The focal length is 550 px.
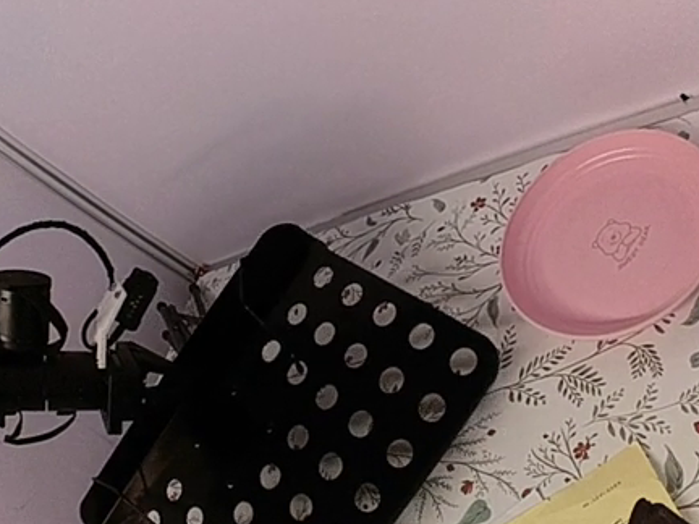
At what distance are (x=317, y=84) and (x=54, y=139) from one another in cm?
50.9

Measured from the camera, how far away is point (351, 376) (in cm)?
46.1

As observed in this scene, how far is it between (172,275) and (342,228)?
456mm

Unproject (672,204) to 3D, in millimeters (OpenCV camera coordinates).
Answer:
(254, -46, 382)

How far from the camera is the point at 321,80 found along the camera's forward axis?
578 millimetres

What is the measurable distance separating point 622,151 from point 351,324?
28.3cm

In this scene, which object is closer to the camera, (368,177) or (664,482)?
(664,482)

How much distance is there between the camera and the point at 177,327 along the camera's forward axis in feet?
3.047

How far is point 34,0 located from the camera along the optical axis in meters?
0.565

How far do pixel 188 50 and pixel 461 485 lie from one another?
1.750 feet

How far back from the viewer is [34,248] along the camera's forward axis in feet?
2.802

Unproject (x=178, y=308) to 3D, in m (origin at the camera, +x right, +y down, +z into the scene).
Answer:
(-0.328, 0.087, 1.023)

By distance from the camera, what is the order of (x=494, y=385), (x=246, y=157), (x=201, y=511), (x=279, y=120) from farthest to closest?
(x=246, y=157), (x=279, y=120), (x=201, y=511), (x=494, y=385)

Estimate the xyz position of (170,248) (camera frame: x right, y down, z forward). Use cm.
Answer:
(-34.0, -2.6, 101.4)

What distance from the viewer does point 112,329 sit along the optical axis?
0.473 m

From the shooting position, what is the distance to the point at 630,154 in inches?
16.76

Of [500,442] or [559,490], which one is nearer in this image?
[559,490]

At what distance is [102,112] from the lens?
720 millimetres

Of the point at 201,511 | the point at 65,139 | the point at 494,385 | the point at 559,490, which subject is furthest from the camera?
the point at 65,139

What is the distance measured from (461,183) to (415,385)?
0.266 m

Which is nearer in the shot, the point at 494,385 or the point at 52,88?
the point at 494,385

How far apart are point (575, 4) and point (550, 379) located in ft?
1.039

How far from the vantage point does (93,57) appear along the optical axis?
631mm
